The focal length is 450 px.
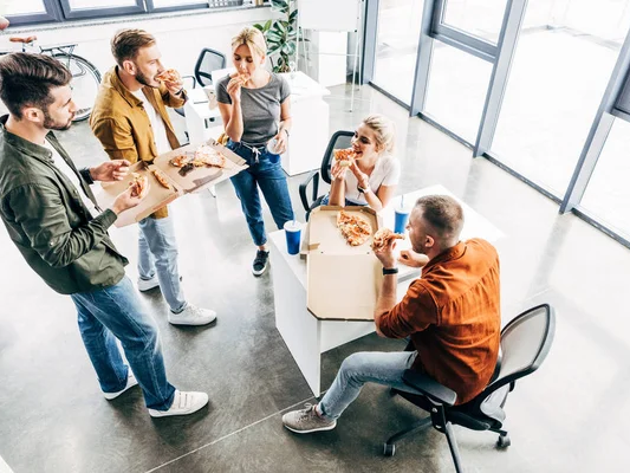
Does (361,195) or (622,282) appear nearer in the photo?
(361,195)

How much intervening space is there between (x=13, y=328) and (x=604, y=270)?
4391 mm

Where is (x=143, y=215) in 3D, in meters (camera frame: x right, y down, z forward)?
(-0.87, -0.11, 2.33)

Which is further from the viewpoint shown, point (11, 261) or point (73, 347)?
point (11, 261)

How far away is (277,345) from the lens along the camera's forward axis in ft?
9.73

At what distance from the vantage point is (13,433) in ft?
8.23

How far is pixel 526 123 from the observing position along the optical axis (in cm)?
543

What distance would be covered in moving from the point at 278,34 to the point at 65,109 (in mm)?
4773

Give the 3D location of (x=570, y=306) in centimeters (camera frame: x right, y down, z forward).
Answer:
(185, 51, 323)

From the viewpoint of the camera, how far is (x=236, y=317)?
10.4 ft

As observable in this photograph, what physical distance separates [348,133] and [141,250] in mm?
1647

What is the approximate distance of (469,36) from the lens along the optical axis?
4.80m

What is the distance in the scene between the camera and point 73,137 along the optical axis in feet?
17.8

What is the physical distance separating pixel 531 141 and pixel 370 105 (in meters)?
2.13

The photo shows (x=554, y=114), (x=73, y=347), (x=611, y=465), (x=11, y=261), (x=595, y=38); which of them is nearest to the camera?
(x=611, y=465)

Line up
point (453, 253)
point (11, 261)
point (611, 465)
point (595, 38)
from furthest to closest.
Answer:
point (595, 38) → point (11, 261) → point (611, 465) → point (453, 253)

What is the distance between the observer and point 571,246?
3.79m

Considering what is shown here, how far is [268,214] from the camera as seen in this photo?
418 cm

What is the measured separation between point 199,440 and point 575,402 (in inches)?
85.4

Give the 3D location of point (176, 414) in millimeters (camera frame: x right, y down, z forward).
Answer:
(-773, 996, 2550)

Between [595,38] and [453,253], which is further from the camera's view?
[595,38]

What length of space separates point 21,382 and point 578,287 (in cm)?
386

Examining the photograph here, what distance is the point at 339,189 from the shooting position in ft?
8.83
